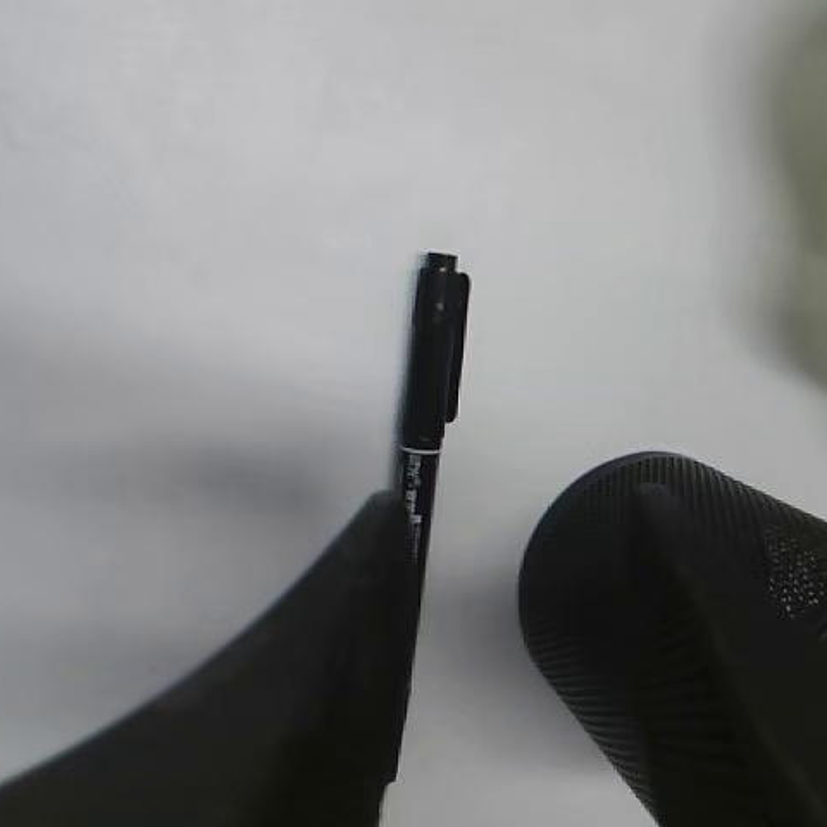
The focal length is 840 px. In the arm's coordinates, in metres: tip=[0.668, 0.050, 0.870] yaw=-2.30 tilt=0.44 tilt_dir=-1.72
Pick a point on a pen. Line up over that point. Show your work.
Pen: pixel (431, 397)
Going straight down, the gripper lands at: (370, 412)
Offset right in the picture: about 0.013 m
Offset up in the picture: about 0.005 m
Picture right, in the arm's axes = (cos(yaw), sin(yaw)) = (cos(-2.30), sin(-2.30)) = (-0.666, -0.746)
Picture up, in the arm's axes = (-sin(yaw), cos(yaw)) = (0.746, -0.666)
Move = offset right * picture right + offset up * picture up = 0.013 * (-0.666, -0.746) + 0.005 * (0.746, -0.666) = (-0.005, -0.013) m
Goal = tip + move = (0.668, 0.050) + (-0.005, -0.013) = (0.663, 0.037) m
Distance to move = sqrt((-0.005)^2 + (-0.013)^2) = 0.014 m
Lined up before moving (within 0.02 m)? 0.014 < 0.02, so yes
